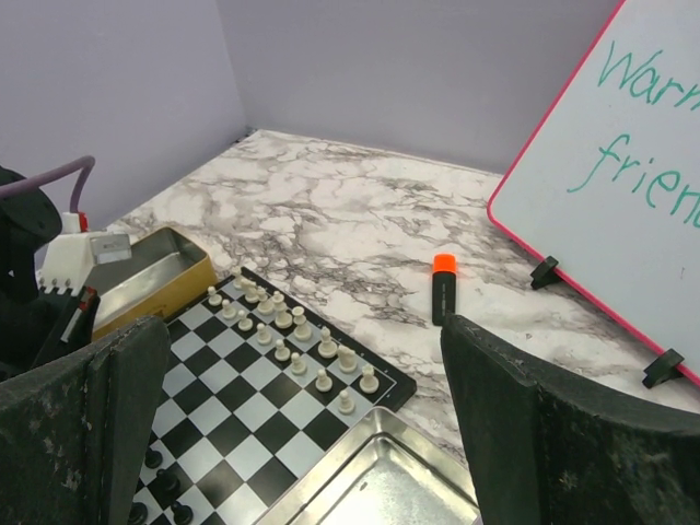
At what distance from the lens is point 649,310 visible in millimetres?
461

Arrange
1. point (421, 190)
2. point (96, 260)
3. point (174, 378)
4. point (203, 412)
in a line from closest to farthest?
point (96, 260)
point (203, 412)
point (174, 378)
point (421, 190)

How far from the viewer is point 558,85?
2.096 ft

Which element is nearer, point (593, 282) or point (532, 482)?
point (532, 482)

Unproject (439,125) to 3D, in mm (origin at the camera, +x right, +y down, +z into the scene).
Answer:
(141, -220, 773)

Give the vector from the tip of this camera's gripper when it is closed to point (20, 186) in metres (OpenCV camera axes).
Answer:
(-0.200, -0.070, 0.146)

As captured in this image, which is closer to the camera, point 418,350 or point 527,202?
point 418,350

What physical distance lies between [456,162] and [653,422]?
2.512 feet

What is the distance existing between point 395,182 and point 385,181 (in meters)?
0.02

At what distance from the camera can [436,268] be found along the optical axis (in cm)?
57.7

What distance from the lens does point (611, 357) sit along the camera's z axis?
1.561 ft

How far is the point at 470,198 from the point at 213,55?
57.1cm

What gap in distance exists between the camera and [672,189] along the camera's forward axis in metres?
0.47

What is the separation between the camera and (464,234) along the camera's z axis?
644 millimetres

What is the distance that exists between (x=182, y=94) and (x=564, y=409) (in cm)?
92.8

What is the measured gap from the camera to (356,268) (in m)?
0.61

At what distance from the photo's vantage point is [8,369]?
0.35 m

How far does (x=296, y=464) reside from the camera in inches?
15.80

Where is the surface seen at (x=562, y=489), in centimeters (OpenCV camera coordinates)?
(3.4, 3.6, 7.7)

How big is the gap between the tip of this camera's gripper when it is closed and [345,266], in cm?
47.0

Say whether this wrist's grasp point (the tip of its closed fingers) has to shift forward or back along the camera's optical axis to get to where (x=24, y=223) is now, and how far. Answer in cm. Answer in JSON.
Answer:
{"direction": "forward", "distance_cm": 15.0}

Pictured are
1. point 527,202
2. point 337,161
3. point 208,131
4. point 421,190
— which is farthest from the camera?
point 208,131

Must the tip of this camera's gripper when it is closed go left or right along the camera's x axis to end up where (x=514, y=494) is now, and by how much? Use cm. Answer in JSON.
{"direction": "right", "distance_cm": 4.8}

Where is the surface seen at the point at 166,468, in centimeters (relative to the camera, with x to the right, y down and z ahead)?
(-16.2, 18.2, 40.7)

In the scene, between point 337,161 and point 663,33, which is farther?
point 337,161

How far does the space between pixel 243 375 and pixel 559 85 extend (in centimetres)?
54.1

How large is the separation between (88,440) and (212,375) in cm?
40.3
